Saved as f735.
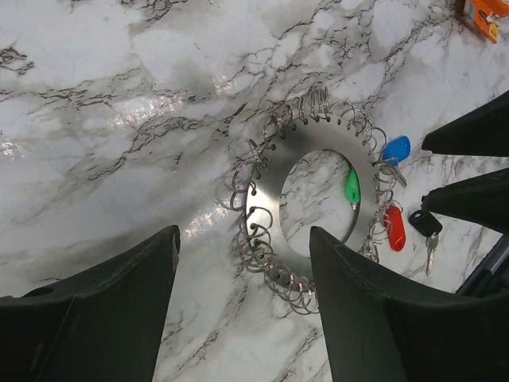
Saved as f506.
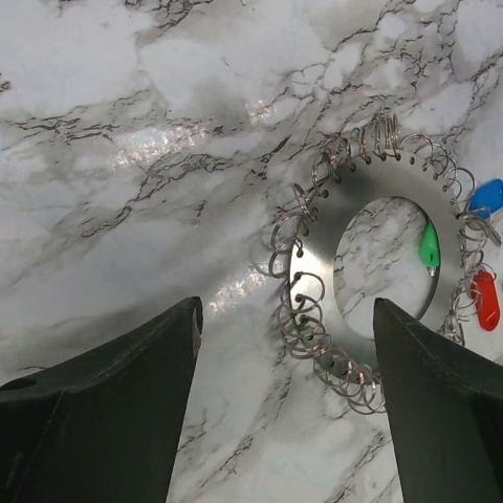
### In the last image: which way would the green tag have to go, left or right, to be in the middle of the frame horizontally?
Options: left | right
left

